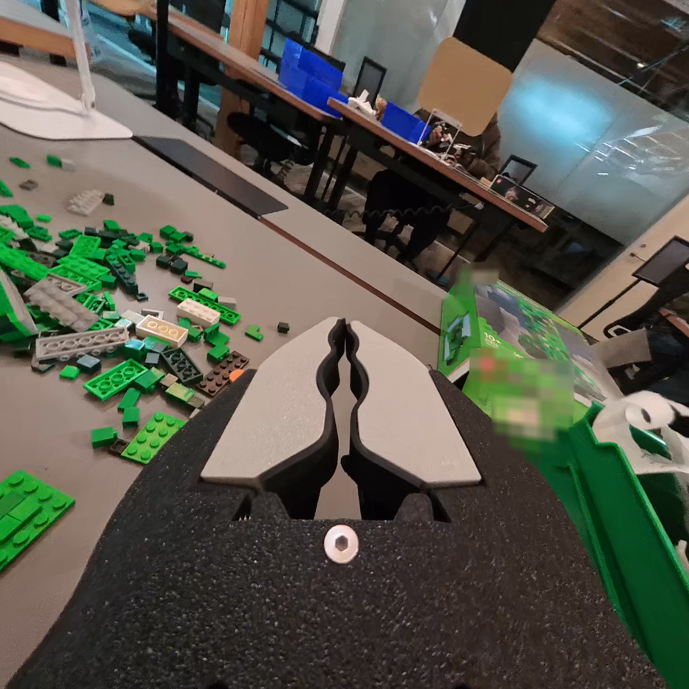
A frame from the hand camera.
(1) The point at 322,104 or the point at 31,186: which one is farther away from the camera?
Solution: The point at 322,104
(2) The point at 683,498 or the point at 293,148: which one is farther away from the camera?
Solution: The point at 293,148
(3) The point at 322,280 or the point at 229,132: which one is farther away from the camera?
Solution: The point at 229,132
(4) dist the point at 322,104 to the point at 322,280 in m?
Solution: 1.66 metres
